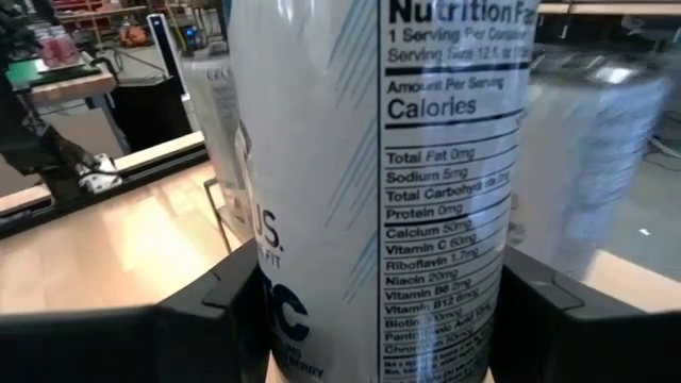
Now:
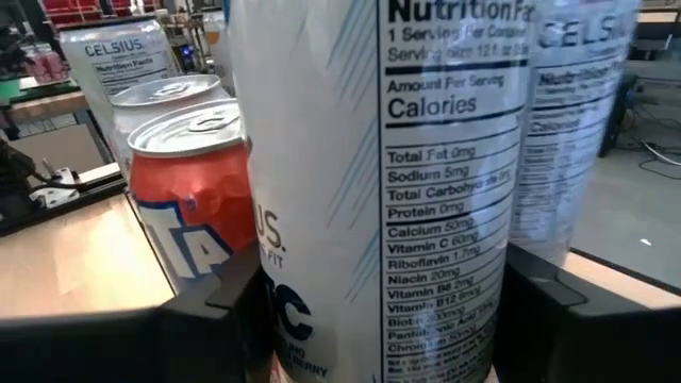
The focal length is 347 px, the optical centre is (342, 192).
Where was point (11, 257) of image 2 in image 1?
[68, 238]
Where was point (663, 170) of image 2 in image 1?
[665, 163]
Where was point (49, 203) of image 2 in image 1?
[95, 188]
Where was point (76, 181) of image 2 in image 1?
[114, 167]
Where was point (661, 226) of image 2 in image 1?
[660, 217]
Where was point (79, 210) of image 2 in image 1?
[122, 194]
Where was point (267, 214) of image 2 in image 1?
on the gripper
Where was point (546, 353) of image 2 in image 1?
on the gripper
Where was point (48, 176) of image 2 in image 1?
[89, 162]
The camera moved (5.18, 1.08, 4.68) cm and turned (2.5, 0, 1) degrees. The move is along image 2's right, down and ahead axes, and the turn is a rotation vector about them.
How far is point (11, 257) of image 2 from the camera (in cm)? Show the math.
Same point in image 1: (68, 238)
Lens distortion: small
With the camera's turn undone = (68, 238) rotated by (-2.5, 0, -1) degrees = (67, 258)
Disparity in x = 67 - 11 = 56 px
Pixels from centre = 67 - 342 = -275 px
Depth = (focal length × move right - pixels from centre × move ahead) / disparity = (347 × 5.18 - (-275) × 4.68) / 56 = (1797.46 - (-1287)) / 56 = 3084.46 / 56 = 55.1 cm
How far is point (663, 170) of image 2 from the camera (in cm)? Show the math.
Same point in image 1: (665, 163)
Lens distortion: small
With the camera's turn undone = (665, 163) rotated by (-2.5, 0, -1) degrees = (664, 173)
Disparity in y = 173 - 170 = 3 px, too small to triangulate
Depth by eye ≈ 209.4 cm
